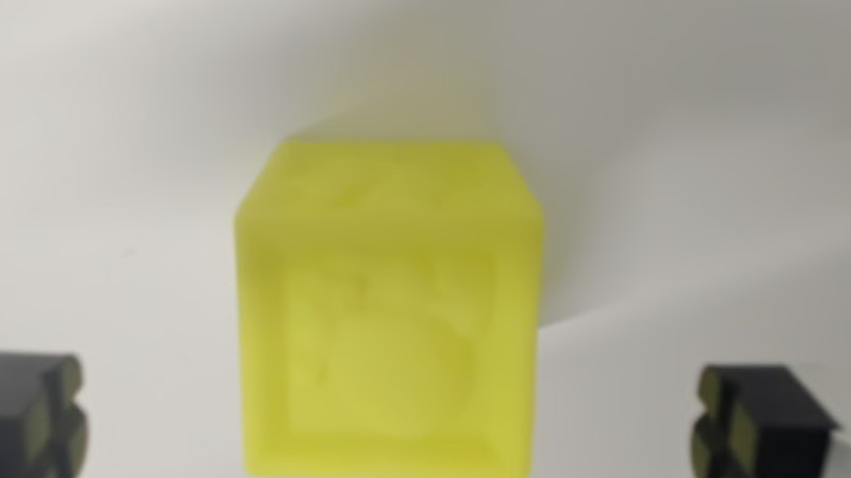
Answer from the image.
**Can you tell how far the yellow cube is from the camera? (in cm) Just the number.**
13.6

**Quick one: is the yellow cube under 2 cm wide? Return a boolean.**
false

